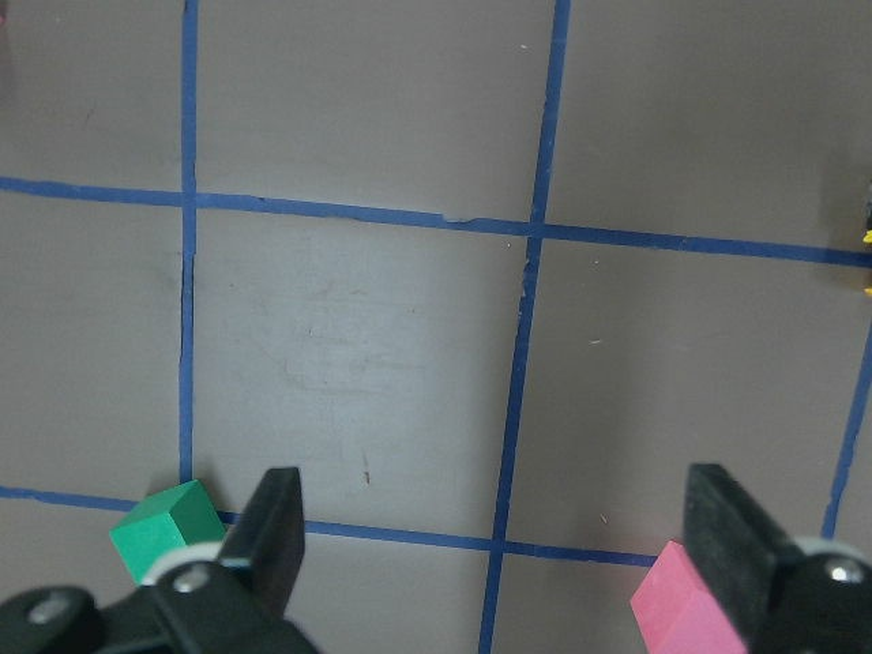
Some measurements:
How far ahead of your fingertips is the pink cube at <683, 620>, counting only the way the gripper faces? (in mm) 212 mm
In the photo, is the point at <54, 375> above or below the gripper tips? Above
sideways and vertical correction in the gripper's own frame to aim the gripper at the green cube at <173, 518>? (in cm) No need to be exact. 20 cm left; 14 cm down
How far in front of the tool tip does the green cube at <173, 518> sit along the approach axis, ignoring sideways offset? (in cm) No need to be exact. 24 cm
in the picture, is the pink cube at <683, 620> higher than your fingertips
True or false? False
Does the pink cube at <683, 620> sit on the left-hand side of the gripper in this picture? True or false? False
